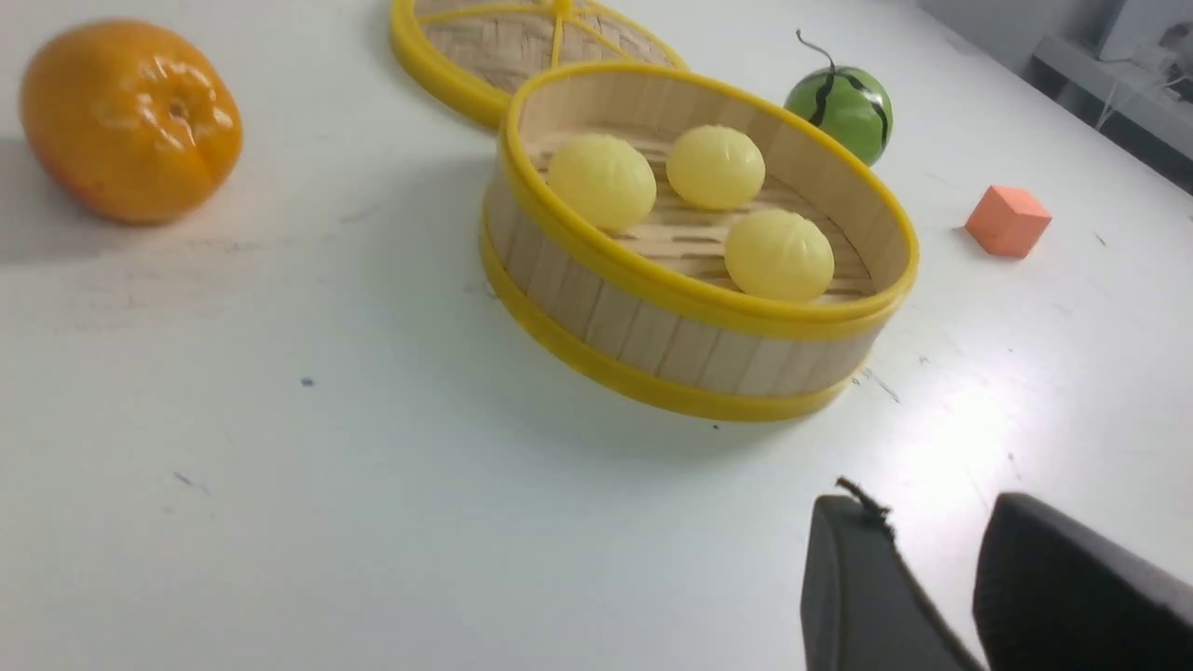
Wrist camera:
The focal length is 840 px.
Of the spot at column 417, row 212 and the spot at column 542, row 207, the spot at column 542, row 207 is higher.
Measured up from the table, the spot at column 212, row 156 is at 42 mm.
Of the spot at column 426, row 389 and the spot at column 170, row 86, the spot at column 170, row 86 is higher.
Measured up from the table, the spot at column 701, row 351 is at 39 mm.
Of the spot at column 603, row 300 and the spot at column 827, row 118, the spot at column 827, row 118 is higher.
